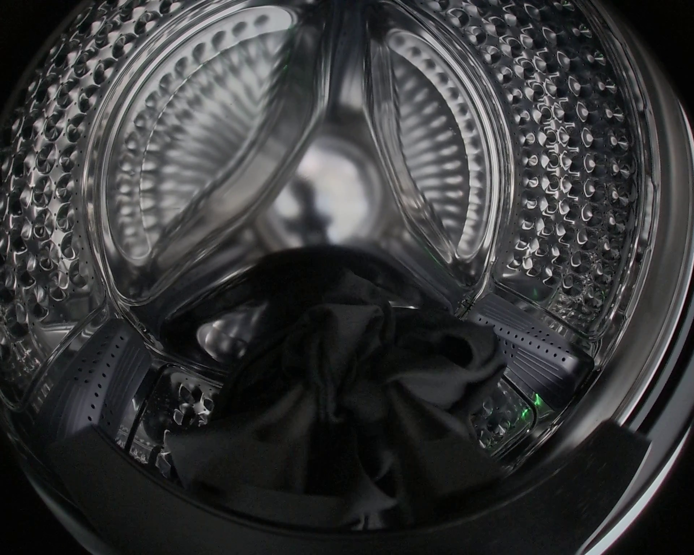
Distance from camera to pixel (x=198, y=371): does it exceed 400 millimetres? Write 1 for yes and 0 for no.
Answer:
0
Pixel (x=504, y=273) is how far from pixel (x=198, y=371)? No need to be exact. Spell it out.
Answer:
four hundred thirty-four millimetres
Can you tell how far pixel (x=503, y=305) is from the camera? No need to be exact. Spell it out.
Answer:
two hundred three millimetres
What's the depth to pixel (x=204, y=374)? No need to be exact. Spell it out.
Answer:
one hundred eighty-four millimetres
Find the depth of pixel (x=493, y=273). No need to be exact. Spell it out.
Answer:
two hundred thirty-nine millimetres
